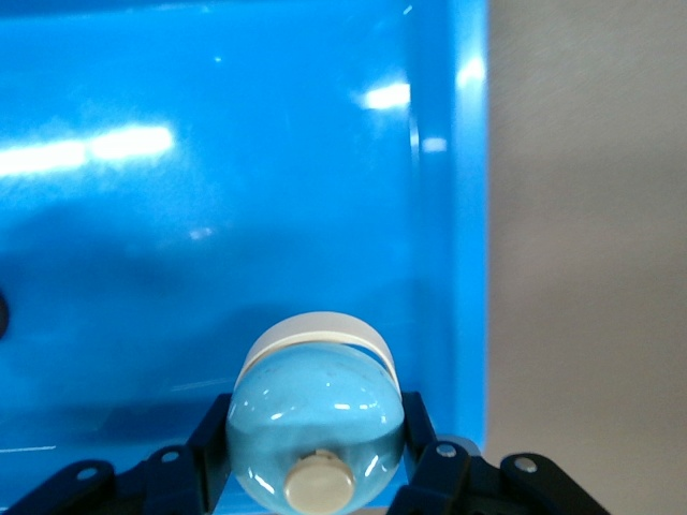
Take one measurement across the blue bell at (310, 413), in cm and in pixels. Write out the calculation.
True size ~ 5.4 cm
Edge pixels: (228, 413), (404, 413)
Size in the image = 404 - 228 = 176 px
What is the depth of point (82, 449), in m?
0.23
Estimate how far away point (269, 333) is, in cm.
14.2
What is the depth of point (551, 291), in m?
0.21
